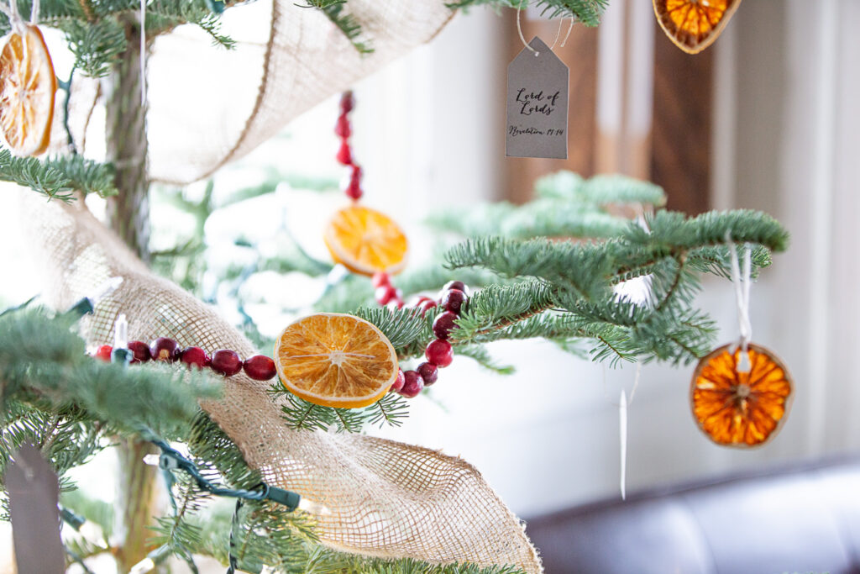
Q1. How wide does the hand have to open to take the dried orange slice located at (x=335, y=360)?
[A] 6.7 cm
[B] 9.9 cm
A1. A

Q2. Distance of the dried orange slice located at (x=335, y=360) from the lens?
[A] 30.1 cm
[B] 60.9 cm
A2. B

